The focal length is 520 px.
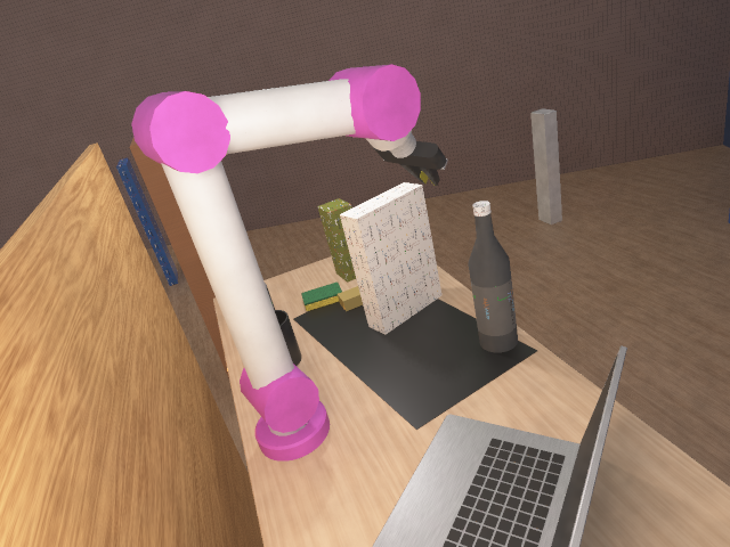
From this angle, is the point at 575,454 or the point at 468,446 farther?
the point at 468,446

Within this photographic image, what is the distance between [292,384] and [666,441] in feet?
1.880

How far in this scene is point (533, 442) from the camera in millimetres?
803

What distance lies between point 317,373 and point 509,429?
1.402 ft

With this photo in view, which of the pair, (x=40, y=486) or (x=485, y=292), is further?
(x=485, y=292)

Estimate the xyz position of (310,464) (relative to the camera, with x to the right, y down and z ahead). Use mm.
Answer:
(-92, 323, 881)

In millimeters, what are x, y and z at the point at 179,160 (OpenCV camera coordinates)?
(-236, -144, 662)

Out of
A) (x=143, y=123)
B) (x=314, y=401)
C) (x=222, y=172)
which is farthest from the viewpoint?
(x=314, y=401)

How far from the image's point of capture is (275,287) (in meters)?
1.514

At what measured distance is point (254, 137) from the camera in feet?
2.304

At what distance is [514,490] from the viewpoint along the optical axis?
28.92 inches

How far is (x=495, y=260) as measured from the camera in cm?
94.3

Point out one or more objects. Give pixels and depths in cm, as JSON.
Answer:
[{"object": "box", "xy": [392, 255], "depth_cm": 113.1}, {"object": "bottle", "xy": [492, 286], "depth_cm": 96.0}, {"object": "sponge", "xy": [321, 296], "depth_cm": 134.7}]

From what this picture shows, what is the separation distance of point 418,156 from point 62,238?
553mm

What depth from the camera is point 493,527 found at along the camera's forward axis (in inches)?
27.30

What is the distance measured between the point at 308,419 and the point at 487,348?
38.4cm

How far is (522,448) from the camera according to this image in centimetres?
79.6

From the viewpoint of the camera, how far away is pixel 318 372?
1.106 m
